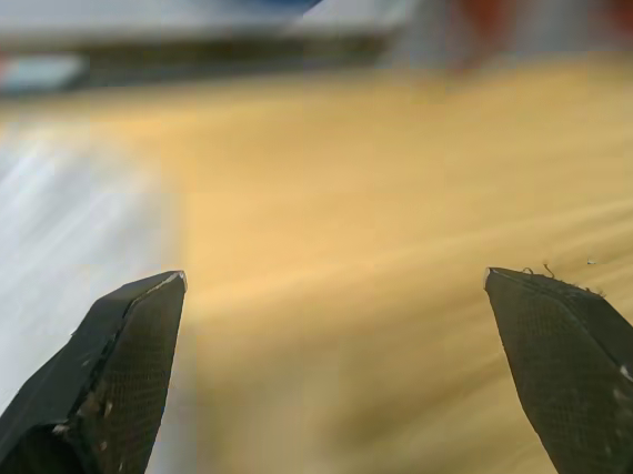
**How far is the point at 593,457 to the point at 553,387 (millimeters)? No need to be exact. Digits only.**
12

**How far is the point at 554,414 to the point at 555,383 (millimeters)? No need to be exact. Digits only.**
6

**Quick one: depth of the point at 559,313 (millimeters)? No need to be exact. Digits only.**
75

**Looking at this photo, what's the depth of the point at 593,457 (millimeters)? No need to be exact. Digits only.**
67

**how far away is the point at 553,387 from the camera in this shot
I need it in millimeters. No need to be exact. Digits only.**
77

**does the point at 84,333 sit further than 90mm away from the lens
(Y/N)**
N

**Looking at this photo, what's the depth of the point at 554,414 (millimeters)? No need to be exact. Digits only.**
78

